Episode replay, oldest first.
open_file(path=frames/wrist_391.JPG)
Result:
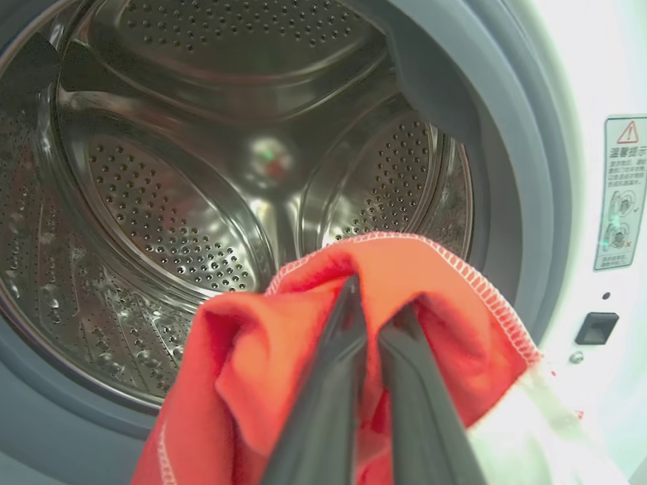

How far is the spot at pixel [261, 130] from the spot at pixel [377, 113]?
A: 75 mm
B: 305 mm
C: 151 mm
C

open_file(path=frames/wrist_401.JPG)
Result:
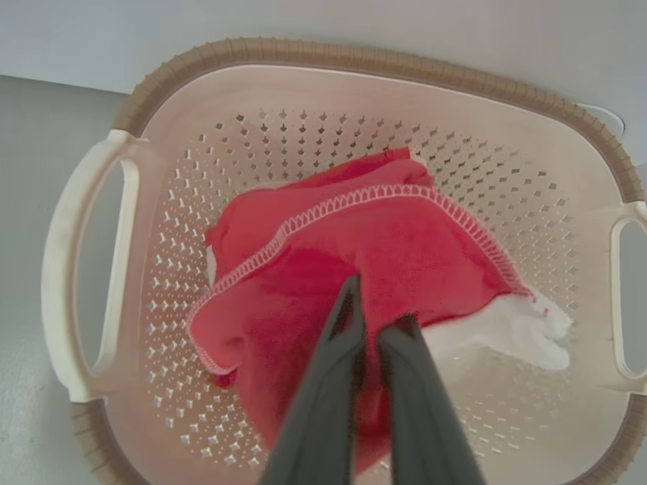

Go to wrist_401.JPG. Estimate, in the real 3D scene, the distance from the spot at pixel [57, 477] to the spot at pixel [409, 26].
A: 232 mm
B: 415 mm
B

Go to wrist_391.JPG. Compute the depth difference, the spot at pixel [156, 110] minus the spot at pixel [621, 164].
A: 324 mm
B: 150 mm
A

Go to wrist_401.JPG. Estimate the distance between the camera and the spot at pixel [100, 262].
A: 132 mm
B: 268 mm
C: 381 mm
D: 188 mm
B

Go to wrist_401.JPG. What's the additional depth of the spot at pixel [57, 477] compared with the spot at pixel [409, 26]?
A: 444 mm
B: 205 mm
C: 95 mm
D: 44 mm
C

